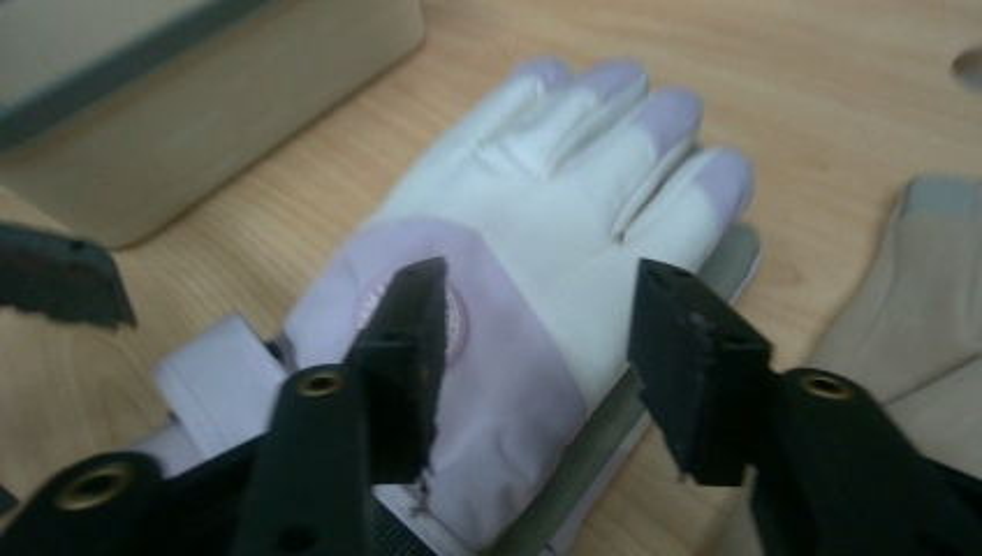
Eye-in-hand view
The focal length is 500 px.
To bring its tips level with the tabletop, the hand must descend 82 millimetres.
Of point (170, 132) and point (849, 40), point (849, 40) is lower.
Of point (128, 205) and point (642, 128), point (128, 205) is lower.
